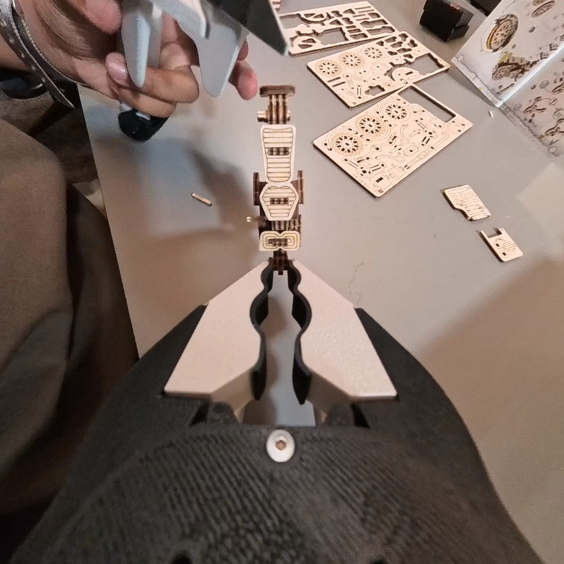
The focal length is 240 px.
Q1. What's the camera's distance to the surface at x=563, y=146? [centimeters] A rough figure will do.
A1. Depth: 24 centimeters.

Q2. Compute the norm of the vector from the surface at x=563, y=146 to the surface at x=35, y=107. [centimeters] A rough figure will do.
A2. It's about 184 centimeters.

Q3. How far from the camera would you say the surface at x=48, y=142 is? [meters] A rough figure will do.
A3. 1.06 meters or so.

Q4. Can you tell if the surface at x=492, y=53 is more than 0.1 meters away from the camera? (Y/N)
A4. Y.

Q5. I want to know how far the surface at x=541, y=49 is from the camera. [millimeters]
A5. 243 millimeters, roughly.

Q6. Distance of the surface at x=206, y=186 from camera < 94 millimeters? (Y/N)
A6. N.

